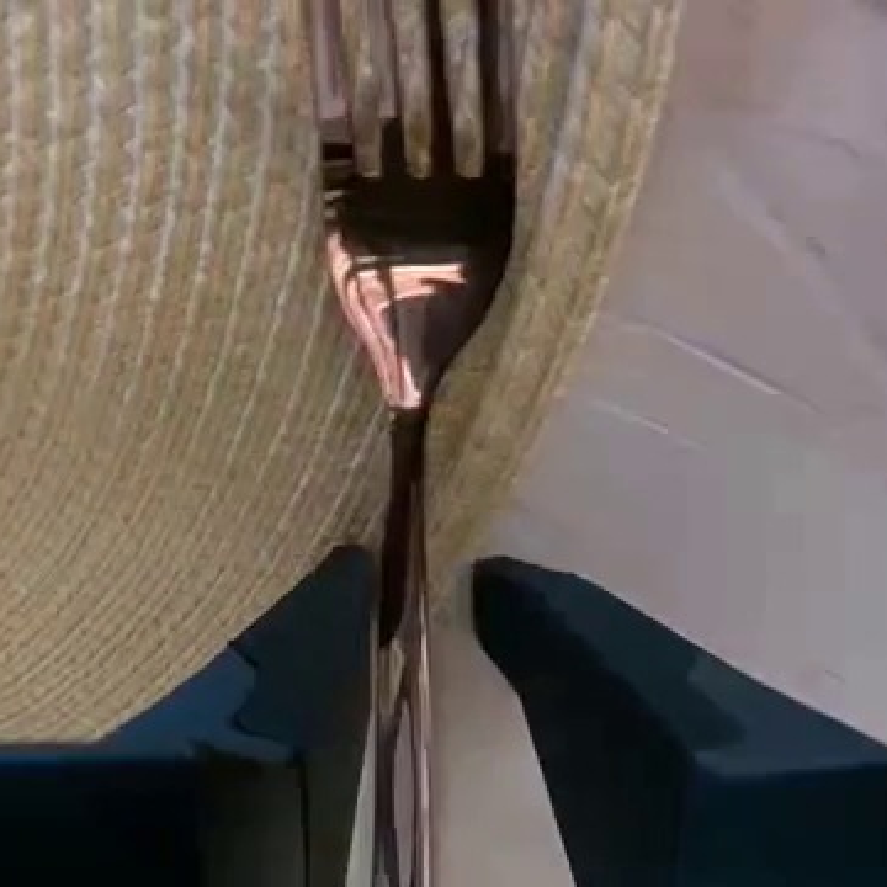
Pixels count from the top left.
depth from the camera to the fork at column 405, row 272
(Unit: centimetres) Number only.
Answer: 8.7
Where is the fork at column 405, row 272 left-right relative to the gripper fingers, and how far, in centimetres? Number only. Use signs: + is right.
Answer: -0.7
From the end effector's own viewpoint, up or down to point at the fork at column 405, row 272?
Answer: up
